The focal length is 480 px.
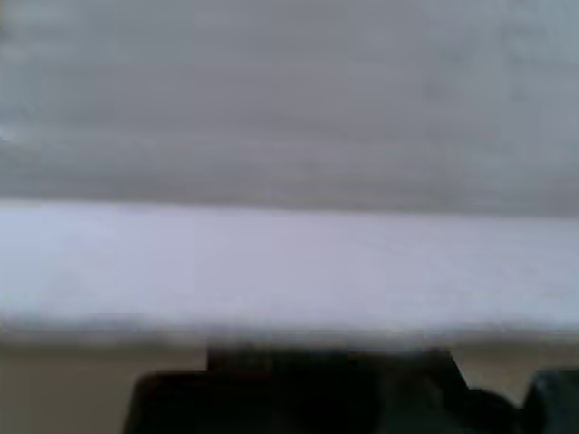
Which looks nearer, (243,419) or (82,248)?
(243,419)

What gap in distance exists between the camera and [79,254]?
7.5 centimetres

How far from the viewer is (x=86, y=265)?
0.239 ft

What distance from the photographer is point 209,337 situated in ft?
0.211

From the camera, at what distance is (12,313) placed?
6.5 cm

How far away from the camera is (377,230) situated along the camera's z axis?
89mm

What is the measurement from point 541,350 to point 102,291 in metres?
0.080

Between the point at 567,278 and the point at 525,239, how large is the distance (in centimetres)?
1.3

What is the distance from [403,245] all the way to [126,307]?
4.8 centimetres

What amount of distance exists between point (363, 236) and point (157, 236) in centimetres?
3.7

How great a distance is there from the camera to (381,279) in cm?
7.6

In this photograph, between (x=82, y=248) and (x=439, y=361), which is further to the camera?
(x=82, y=248)

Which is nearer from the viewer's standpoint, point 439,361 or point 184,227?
point 439,361

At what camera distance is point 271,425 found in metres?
0.052

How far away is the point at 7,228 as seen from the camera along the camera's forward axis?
7.8cm

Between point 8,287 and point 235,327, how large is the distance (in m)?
0.034

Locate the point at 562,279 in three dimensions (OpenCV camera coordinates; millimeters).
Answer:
(45, 10, 81)

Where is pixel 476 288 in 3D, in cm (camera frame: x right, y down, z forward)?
(3.0, 1.1, 7.8)

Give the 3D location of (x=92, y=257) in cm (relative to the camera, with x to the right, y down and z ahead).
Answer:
(-3.2, 0.6, 7.5)

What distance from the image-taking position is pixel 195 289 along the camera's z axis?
0.071 metres

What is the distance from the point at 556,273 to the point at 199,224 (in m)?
0.062
